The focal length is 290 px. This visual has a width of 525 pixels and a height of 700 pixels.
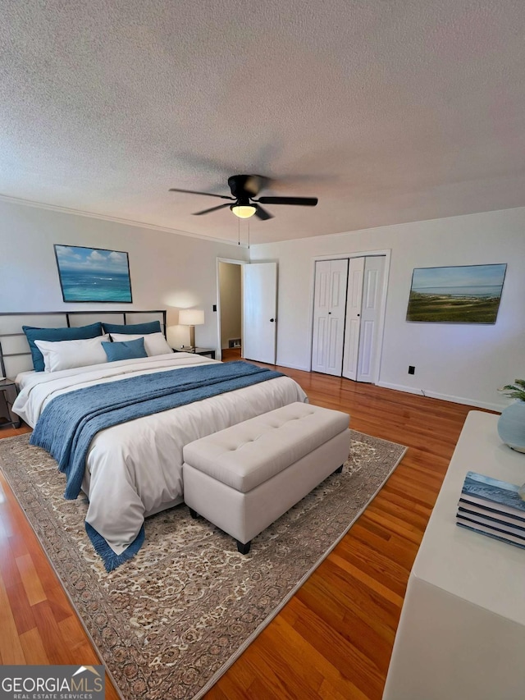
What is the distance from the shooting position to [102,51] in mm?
1279

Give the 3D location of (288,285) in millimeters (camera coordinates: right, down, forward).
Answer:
(493, -1221, 5500)

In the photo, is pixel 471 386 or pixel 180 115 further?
pixel 471 386

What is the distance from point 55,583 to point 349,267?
4777 mm

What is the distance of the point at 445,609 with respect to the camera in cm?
73

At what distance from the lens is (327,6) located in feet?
3.52

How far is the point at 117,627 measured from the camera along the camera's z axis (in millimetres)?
1227

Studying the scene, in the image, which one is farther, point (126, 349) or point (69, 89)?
point (126, 349)

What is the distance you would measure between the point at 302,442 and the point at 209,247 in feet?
14.2

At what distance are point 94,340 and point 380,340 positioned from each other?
13.0ft

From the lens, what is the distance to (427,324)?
4.01m

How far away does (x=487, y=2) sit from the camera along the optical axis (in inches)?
41.2

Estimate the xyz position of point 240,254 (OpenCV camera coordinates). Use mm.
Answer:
(-442, -1935, 5859)

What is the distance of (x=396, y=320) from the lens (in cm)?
429

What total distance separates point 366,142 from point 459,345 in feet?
9.72

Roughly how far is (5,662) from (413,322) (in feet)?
15.2

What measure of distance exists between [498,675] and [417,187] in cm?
324

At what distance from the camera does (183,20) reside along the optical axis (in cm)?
113

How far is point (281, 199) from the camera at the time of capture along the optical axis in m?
2.37

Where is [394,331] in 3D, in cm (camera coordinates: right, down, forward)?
(199, -27, 433)

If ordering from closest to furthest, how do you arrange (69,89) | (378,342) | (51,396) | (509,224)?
(69,89) → (51,396) → (509,224) → (378,342)

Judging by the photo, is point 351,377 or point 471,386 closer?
point 471,386

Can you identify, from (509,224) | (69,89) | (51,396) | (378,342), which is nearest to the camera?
(69,89)
